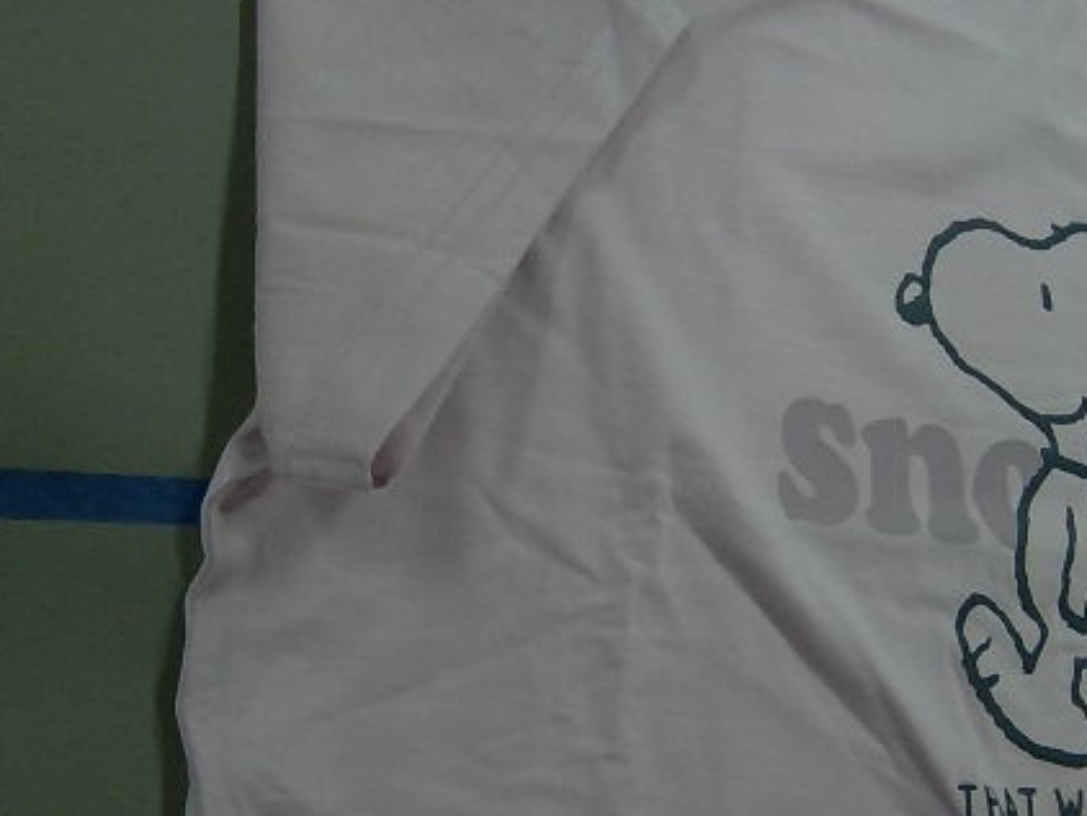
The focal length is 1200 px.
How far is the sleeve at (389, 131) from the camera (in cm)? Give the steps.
Physical size ≈ 9.1 cm
Edge pixels: (258, 130), (606, 135)
Apparent size = √((606 − 258)² + (135 − 130)²) = 348 px
Distance = focal length × physical size / apparent size = 1200 × 9.1 / 348 = 31.4 cm
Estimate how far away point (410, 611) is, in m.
0.27
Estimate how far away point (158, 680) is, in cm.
24.4
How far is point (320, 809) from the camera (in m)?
0.25
